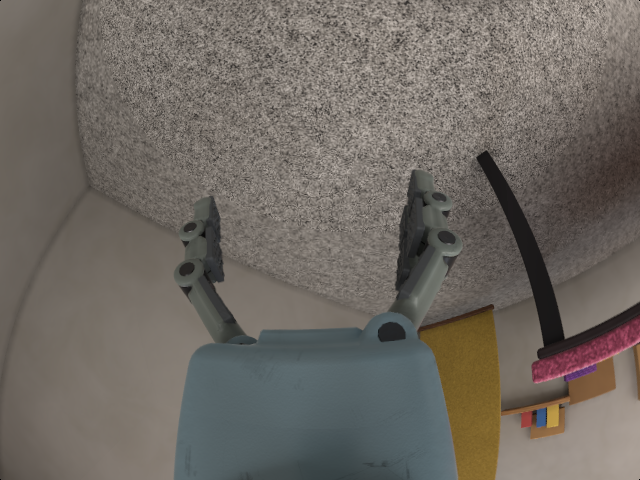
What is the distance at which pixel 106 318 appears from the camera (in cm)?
90.2

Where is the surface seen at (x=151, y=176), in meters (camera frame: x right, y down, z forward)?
(-0.863, -0.325, 0.993)

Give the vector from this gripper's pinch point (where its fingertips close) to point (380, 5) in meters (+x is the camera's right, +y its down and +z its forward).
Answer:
(0.162, -0.584, 0.253)

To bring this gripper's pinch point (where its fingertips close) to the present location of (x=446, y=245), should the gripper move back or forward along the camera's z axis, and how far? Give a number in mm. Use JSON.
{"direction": "back", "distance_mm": 62}

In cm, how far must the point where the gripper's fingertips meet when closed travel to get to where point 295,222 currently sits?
102.7

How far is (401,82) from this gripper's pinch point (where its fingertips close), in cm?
66.3

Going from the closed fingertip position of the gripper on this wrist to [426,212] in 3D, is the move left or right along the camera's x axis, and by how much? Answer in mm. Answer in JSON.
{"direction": "right", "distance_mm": 52}

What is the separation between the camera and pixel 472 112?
59.1cm

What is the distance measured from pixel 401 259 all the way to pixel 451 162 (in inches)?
32.86

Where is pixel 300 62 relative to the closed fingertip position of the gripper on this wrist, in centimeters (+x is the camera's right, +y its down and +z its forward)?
(-5.1, -49.2, 42.2)

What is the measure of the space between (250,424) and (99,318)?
1.509 meters

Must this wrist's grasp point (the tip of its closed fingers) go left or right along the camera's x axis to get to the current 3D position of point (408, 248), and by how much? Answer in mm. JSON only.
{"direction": "right", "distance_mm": 45}

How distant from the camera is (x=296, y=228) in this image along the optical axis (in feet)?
3.935

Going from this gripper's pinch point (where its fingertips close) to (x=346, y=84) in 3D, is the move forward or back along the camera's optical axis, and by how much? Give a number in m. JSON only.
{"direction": "forward", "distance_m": 0.466}

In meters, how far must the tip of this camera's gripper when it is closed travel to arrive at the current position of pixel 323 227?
1.024

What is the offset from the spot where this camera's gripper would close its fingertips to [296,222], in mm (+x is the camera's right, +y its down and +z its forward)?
(-108, -62, 1018)

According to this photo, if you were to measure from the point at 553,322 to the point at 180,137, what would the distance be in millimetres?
1325

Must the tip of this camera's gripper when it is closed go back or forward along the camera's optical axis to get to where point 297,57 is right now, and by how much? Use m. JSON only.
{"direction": "forward", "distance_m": 0.409}

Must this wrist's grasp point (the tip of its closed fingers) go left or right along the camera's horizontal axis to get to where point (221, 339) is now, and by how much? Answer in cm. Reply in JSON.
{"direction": "left", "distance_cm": 2.9}

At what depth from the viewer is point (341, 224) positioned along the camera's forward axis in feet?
3.714
